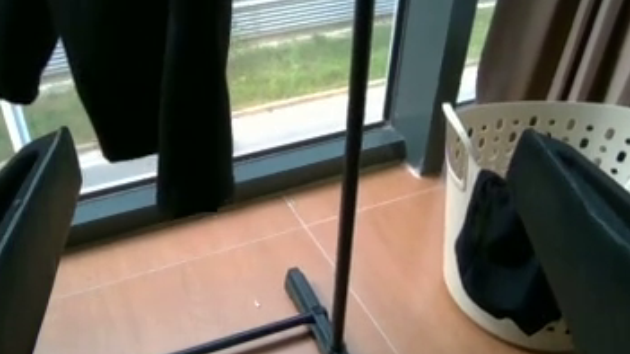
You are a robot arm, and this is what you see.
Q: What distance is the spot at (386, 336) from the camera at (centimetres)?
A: 93.7
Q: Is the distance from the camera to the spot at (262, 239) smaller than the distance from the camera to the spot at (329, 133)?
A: Yes
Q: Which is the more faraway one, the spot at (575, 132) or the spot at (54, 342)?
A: spot at (575, 132)
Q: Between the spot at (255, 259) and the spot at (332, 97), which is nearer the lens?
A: spot at (255, 259)
